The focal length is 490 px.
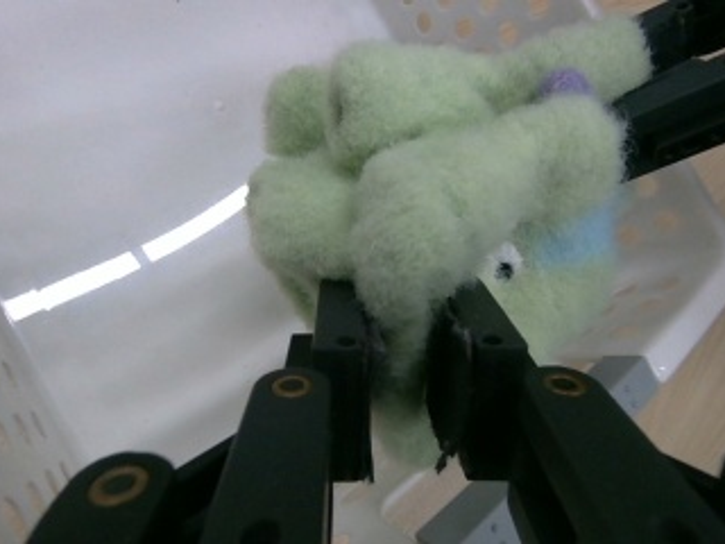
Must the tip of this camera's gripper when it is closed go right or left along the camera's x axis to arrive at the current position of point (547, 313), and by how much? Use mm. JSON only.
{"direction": "right", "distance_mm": 28}

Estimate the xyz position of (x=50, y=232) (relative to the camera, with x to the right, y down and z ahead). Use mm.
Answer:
(-102, -13, 159)

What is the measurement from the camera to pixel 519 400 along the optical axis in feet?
0.222

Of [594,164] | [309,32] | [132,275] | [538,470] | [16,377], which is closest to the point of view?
[538,470]

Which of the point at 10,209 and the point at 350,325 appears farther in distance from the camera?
the point at 10,209

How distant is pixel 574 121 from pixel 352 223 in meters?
0.043

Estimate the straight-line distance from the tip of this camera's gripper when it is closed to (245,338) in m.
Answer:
0.081

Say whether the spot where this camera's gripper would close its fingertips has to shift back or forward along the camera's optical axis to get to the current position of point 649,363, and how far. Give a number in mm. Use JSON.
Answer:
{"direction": "forward", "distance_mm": 22}

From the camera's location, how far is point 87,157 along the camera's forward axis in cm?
16.9

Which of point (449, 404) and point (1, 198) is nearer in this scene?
point (449, 404)

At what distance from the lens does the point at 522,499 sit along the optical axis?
68 mm

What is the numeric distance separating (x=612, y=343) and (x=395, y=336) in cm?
9.3

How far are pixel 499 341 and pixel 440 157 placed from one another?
3.1 centimetres

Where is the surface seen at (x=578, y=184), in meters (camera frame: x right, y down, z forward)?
(0.039, -0.016, 0.089)

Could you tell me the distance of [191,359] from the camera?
0.167 m

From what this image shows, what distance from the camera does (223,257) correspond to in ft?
0.589

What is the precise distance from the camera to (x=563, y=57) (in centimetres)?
10.4

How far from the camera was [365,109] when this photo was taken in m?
0.087

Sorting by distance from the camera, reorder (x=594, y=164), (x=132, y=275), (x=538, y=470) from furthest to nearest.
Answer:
(x=132, y=275) → (x=594, y=164) → (x=538, y=470)

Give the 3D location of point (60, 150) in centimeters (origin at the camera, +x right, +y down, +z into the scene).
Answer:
(-10.3, -4.1, 16.6)

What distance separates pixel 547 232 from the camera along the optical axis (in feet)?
0.311

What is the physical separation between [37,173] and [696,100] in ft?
0.629

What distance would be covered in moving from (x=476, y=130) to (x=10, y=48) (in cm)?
17.0

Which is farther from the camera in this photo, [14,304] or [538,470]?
[14,304]

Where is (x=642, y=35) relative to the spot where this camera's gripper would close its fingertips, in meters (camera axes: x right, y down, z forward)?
(0.063, -0.068, 0.012)

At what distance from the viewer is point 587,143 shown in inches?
3.40

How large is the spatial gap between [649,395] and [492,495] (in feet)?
0.202
